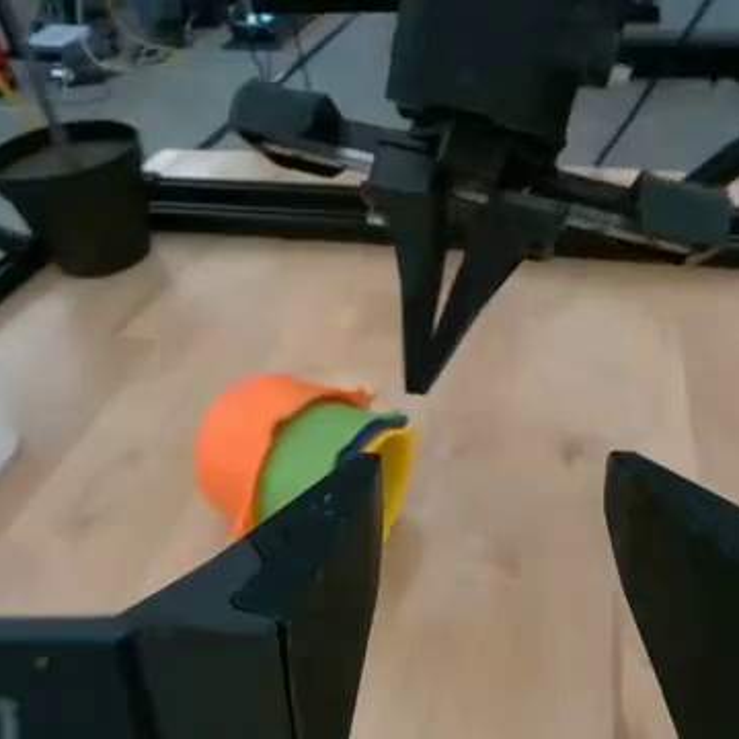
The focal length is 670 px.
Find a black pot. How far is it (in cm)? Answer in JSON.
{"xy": [74, 191], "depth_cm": 51.1}
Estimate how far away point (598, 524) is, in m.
0.354
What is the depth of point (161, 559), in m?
0.348
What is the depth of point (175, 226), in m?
0.619
